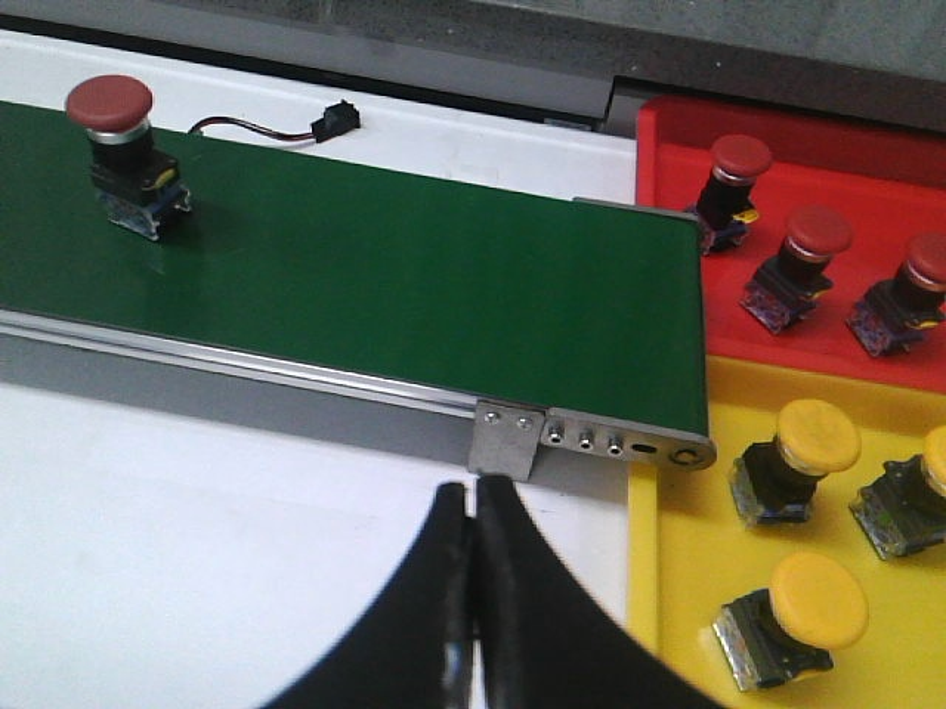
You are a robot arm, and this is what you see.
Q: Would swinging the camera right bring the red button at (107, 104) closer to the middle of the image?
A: No.
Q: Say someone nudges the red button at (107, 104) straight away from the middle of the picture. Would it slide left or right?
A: Left.
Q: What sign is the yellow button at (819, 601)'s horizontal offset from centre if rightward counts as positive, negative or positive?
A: Positive.
